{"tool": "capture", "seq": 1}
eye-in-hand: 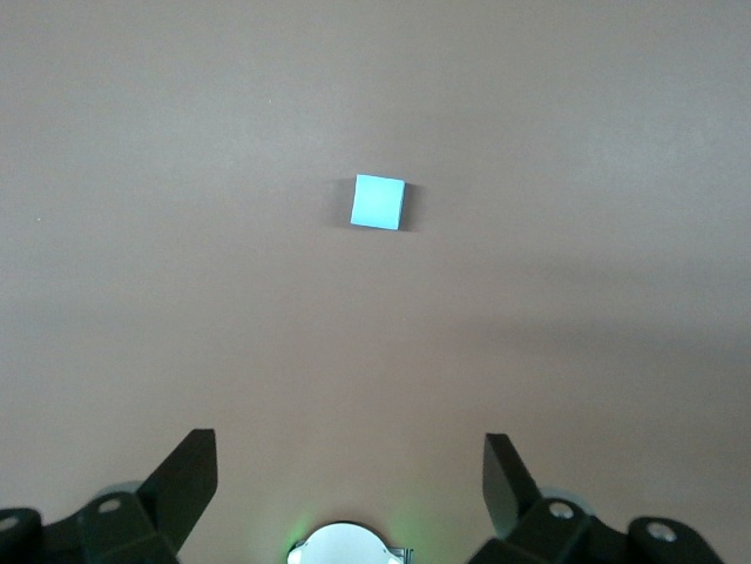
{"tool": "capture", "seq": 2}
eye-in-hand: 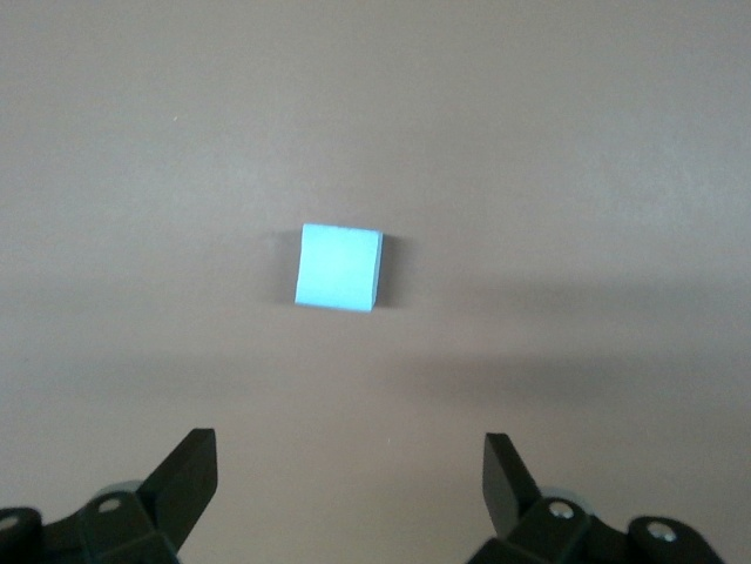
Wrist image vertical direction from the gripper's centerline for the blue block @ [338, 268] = up
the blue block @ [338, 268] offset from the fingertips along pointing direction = 187 millimetres
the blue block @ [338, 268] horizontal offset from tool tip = 21 millimetres left
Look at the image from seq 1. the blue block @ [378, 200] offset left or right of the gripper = 9 millimetres right
